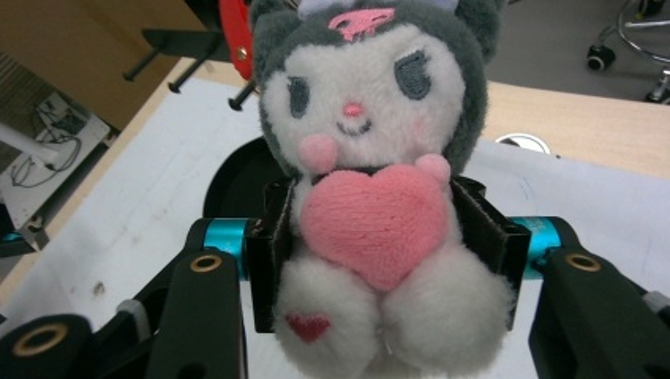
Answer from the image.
Input: Work out how much farther the spot at pixel (602, 49) lies from the camera than the spot at pixel (571, 101) does. (Unit: m)
Output: 0.623 m
Input: Of the spot at pixel (414, 229) and the spot at pixel (24, 201), which has the smaller depth?
Output: The spot at pixel (414, 229)
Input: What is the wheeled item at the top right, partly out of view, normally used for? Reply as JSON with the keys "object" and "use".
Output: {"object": "office chair", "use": "sitting on"}
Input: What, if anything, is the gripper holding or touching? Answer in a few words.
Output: A grey-and-white plush toy with a pink heart
Input: Depth of the spot at pixel (482, 273) from the viewer in m?
Output: 0.073 m
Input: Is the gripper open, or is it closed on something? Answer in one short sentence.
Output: The gripper is closed around an object, with its jaws held apart by it.
Input: What's the depth to the plush toy at pixel (372, 190) in m?
Output: 0.073 m
